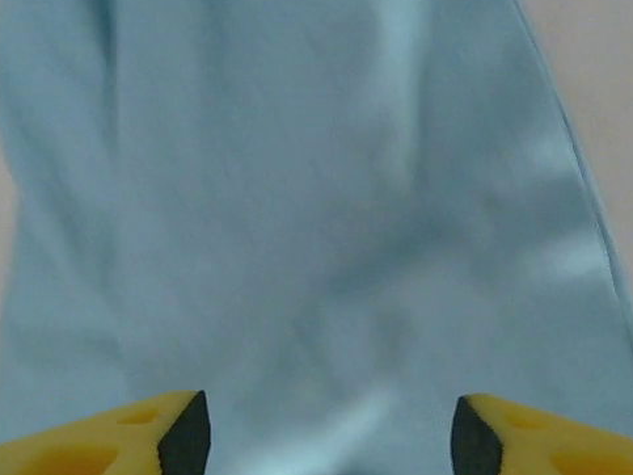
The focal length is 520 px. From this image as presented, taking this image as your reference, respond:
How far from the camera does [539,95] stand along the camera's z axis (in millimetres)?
168

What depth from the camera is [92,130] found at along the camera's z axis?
23.7cm

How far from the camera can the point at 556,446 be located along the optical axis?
0.070 m

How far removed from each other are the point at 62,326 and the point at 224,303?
114mm

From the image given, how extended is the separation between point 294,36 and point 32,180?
16.0cm

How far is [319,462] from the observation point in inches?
10.42

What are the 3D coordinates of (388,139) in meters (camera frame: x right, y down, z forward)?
(0.027, -0.036, 0.191)

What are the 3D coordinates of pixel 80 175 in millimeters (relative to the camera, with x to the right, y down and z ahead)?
(-114, -30, 249)

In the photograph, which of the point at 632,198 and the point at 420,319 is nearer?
the point at 632,198

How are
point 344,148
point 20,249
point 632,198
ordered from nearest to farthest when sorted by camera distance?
point 632,198 < point 344,148 < point 20,249

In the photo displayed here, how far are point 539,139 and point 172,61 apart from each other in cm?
14.5

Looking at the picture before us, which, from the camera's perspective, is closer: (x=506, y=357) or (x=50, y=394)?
(x=506, y=357)

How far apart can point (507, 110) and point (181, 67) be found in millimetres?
128

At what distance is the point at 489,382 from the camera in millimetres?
214

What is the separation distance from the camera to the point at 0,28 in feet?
0.765

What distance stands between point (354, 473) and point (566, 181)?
174 mm

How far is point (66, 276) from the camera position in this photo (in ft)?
0.913

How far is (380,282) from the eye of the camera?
8.44 inches

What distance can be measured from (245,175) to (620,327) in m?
0.157

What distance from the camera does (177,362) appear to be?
10.74 inches

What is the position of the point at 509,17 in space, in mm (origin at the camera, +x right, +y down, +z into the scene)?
(62, -71, 163)

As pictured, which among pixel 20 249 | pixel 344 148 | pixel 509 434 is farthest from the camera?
pixel 20 249

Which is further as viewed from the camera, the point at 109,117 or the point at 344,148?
the point at 109,117
